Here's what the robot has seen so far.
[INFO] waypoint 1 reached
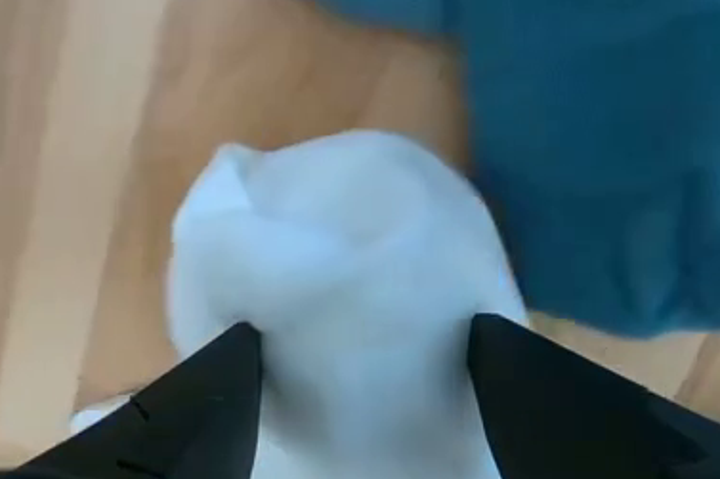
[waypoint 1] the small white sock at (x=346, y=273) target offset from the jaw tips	0.4cm left, 1.7cm up and 0.7cm back
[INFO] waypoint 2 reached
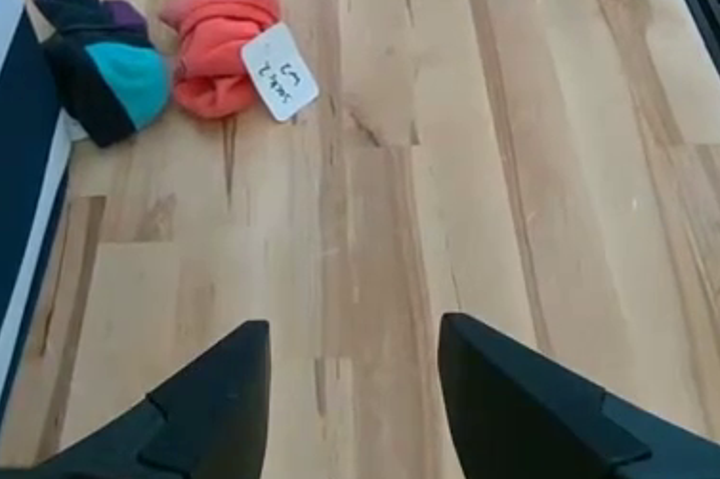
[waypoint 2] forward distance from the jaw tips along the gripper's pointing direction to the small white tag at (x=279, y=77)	28.0cm
